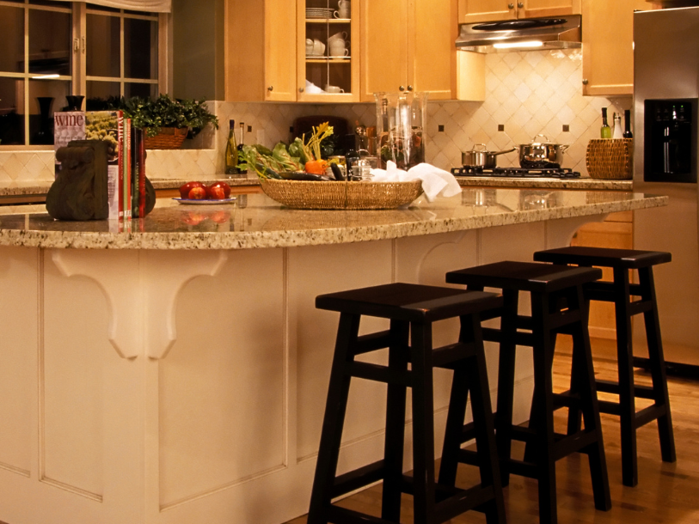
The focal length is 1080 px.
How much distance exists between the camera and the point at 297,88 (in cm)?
644

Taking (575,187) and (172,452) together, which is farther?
(575,187)

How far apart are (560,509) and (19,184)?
3041mm

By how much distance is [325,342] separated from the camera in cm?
313

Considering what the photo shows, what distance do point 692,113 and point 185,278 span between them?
3.23 metres

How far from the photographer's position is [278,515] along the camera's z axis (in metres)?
3.03

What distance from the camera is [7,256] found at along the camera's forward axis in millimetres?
2875

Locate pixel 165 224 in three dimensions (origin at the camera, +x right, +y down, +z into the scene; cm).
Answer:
(-43, -9, 252)

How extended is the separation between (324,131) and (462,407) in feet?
3.49

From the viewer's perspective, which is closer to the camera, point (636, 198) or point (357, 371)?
point (357, 371)

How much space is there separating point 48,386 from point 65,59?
3.54m

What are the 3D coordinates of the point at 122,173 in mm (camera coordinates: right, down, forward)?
(-572, -222, 2686)

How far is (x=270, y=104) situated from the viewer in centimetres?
676

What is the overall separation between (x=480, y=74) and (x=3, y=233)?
4436 mm

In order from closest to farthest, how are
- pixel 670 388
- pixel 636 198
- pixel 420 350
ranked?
pixel 420 350, pixel 636 198, pixel 670 388

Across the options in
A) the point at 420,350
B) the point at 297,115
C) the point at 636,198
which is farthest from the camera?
the point at 297,115

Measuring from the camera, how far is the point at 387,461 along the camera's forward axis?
2786 mm

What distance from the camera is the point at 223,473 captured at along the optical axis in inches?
112

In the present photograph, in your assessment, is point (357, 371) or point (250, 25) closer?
point (357, 371)

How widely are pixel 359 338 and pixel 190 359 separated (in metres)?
0.43

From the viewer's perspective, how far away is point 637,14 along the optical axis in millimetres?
5034

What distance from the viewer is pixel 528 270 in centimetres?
319

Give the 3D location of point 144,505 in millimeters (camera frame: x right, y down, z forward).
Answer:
(-500, 591, 2629)
